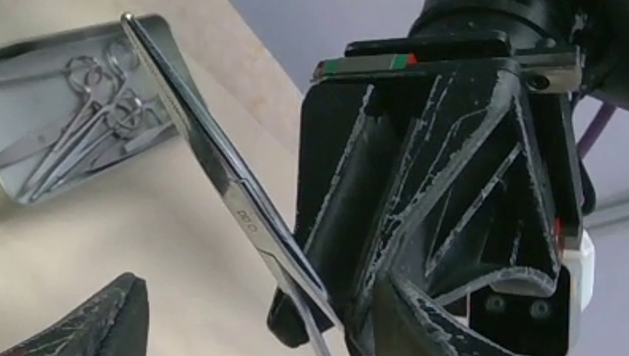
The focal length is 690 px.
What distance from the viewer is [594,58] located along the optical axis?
0.262 meters

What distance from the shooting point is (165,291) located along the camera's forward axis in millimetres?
451

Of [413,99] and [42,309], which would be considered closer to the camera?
[413,99]

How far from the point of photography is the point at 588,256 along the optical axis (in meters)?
0.258

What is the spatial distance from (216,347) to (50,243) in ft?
0.484

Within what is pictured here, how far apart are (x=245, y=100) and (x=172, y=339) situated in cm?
24.7

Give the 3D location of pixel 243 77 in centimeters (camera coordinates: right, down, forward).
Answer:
(-6.5, -9.1, 62.6)

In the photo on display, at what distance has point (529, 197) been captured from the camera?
203 mm

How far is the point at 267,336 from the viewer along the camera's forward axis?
1.738 feet

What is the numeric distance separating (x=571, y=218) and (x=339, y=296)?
9.9cm

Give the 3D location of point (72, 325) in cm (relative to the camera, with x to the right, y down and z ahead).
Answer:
(-4.1, 2.5, 11.3)

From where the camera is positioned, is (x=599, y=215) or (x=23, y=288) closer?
(x=23, y=288)

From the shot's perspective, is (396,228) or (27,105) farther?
(27,105)

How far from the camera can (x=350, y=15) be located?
2.301ft

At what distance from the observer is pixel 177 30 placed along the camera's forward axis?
1.850 feet

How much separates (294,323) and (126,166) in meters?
0.309

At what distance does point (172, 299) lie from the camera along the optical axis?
1.491ft

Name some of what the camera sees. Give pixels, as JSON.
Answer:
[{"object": "forceps", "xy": [232, 189]}]
